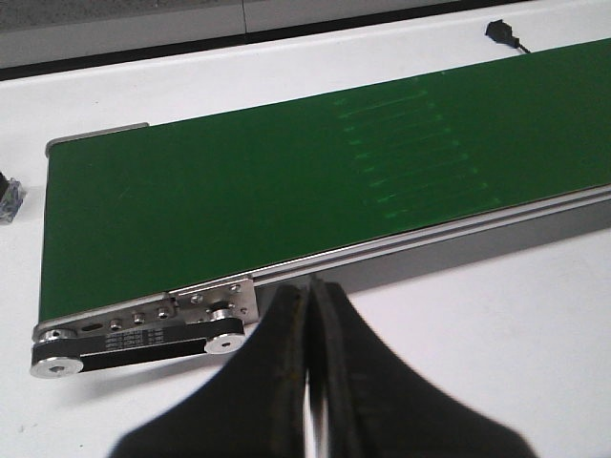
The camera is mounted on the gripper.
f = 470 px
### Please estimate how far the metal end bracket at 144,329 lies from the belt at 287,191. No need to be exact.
13 cm

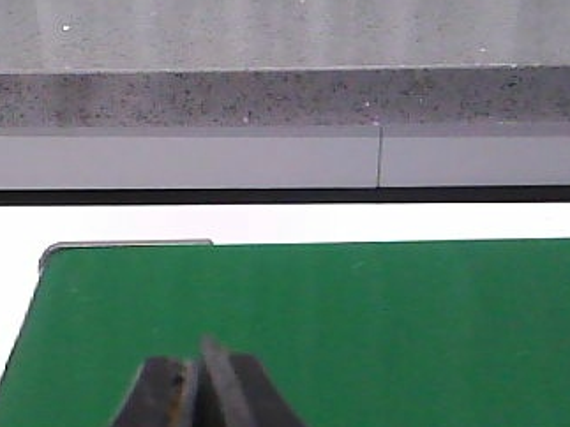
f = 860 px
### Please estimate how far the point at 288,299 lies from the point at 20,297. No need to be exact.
20 cm

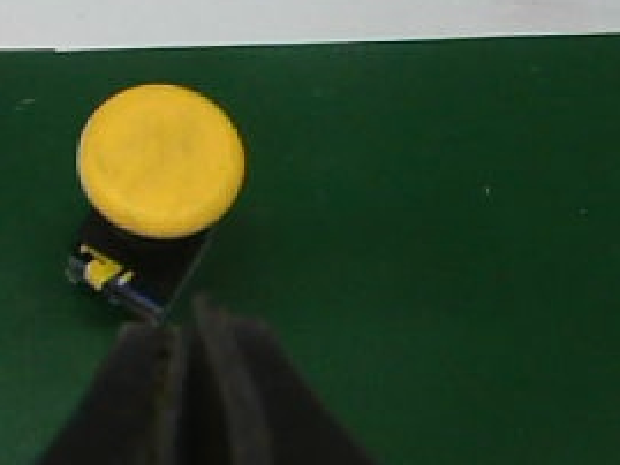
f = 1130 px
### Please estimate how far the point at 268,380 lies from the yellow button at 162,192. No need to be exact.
16 cm

